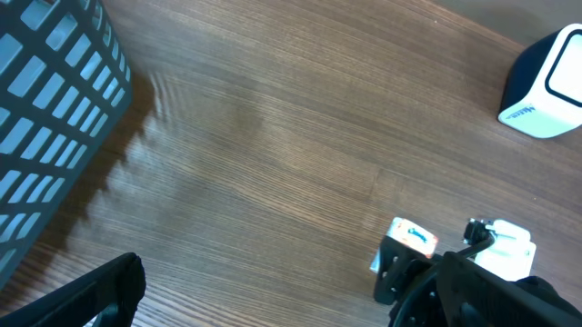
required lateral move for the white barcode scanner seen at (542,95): Right.
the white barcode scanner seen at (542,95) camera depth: 37.0 cm.
